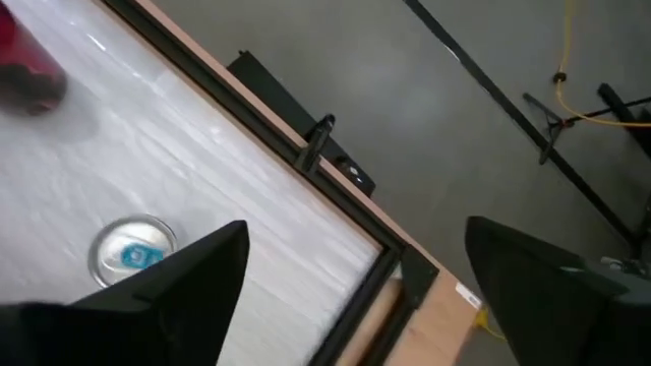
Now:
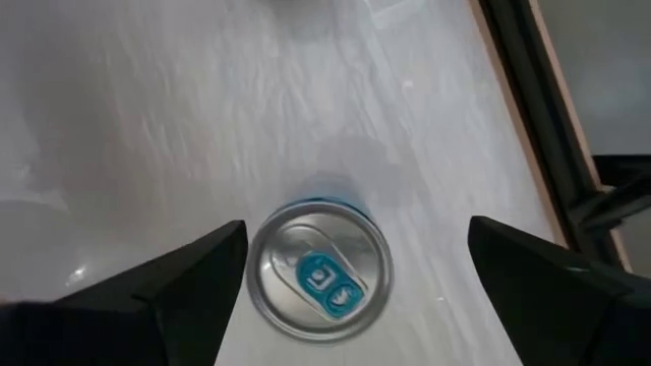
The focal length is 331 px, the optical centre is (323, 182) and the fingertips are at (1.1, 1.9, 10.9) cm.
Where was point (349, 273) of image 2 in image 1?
[152, 247]
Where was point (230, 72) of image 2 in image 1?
[23, 191]
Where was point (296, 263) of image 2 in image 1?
[119, 255]
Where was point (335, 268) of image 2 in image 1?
[143, 249]
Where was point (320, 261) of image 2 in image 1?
[133, 248]
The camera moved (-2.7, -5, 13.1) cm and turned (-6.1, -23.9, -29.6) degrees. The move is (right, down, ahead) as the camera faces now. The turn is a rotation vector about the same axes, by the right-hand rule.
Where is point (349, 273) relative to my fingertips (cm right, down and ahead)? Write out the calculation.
Match in image 1: (152, 247)
Lens distortion: small
Without the rotation = (152, 247) rotated by (6.1, 23.9, 29.6) degrees = (299, 158)
Disparity in y = 158 − 273 = -115 px
Pixels from centre = 158 − 182 = -24 px
Depth = (focal length × move down − pixels from centre × move ahead) ÷ disparity = (331 × (-5) − (-24) × 13.1) ÷ (-115) = (-1655 − (-314.4)) ÷ (-115) = -1340.6 ÷ (-115) = 11.7 cm
Right of the camera = (x − centre x) × depth ÷ focal length = (349 − 323) × 11.7 ÷ 331 = 0.9 cm
Down from the camera = (y − centre y) × depth ÷ focal length = (273 − 182) × 11.7 ÷ 331 = 3.2 cm
From the fingertips = (right, down, depth) − fingertips = (0.9, 3.2, 11.7) − (1.1, 1.9, 10.9) = (-0.2, 1.3, 0.8) cm
Is that point where the fingertips would close? maybe
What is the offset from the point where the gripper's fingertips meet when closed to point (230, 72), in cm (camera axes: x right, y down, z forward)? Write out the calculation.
Match in image 1: (23, 191)
Lens distortion: small, but the parallax is too slight for a reliable depth
Depth ≈ 24.8 cm
Right of the camera = (x − centre x) × depth ÷ focal length = (230 − 323) × 24.8 ÷ 331 = -7.0 cm
Down from the camera = (y − centre y) × depth ÷ focal length = (72 − 182) × 24.8 ÷ 331 = -8.2 cm
From the fingertips = (right, down, depth) − fingertips = (-7.0, -8.2, 24.8) − (1.1, 1.9, 10.9) = (-8.1, -10.1, 13.9) cm
Is that point where the fingertips would close? no
